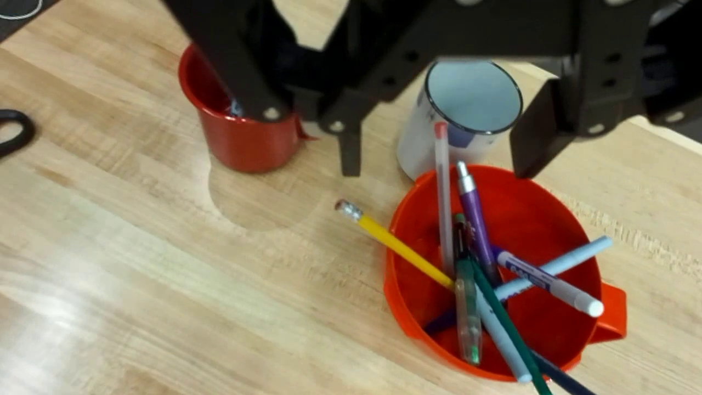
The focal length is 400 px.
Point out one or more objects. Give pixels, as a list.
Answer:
- red bowl (549, 213)
- white cup (419, 145)
- red mug (246, 142)
- table (137, 246)
- yellow pencil (406, 252)

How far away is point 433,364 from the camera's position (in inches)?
8.46
